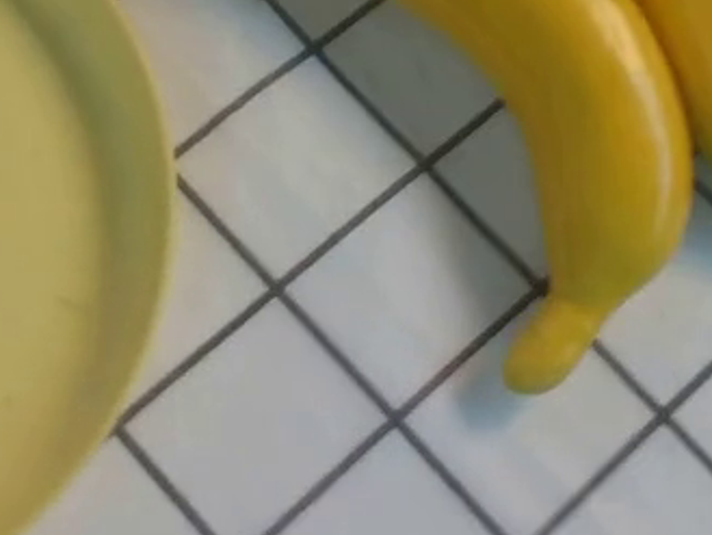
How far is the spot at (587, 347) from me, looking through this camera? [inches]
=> Roughly 11.1 inches from the viewpoint.
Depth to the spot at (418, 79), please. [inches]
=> Its depth is about 12.2 inches.
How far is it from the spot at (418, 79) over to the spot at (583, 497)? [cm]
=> Close to 10.4 centimetres.
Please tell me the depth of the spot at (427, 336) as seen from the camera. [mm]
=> Around 296 millimetres.
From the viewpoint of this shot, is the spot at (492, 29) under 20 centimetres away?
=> no
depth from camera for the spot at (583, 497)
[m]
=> It's about 0.290 metres away.
